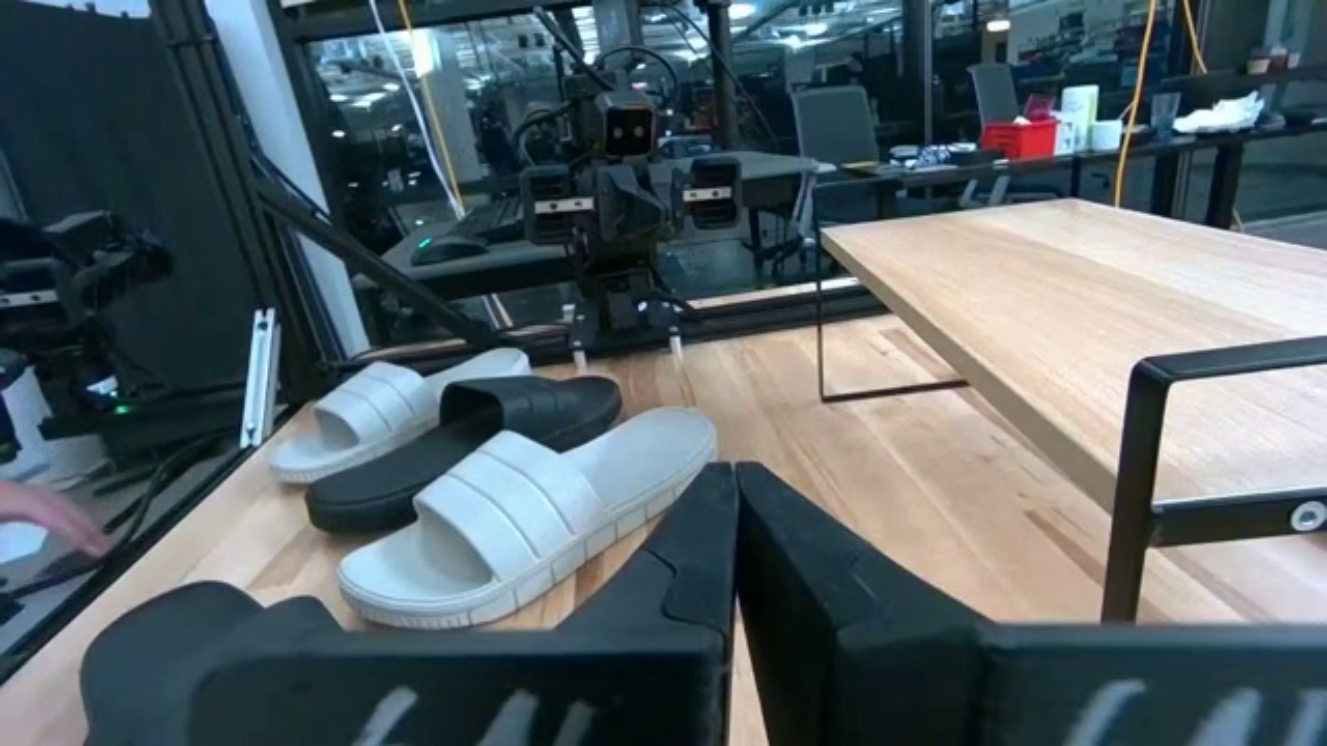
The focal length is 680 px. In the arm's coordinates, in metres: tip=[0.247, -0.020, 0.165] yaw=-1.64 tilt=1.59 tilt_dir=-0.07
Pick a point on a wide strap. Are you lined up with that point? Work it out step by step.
Wide strap: at (513, 496)
Going straight down, the gripper lands: below the picture
Error right in the picture ≈ -0.119 m
Error up in the picture ≈ 0.236 m
Picture right, in the arm's axes = (cos(yaw), sin(yaw)) = (cos(-1.64), sin(-1.64)) = (-0.069, -0.998)
Picture up, in the arm's axes = (-sin(yaw), cos(yaw)) = (0.998, -0.069)
Move = error right · picture right + error up · picture up = -0.119 · (-0.069, -0.998) + 0.236 · (0.998, -0.069) = (0.244, 0.102) m
New position = tip + move = (0.247, -0.020) + (0.244, 0.102) = (0.491, 0.082) m
Length of the move = √(0.244² + 0.102²) = 0.264 m
Lined up (within 0.02 m)? 0.264 ≥ 0.02, so no
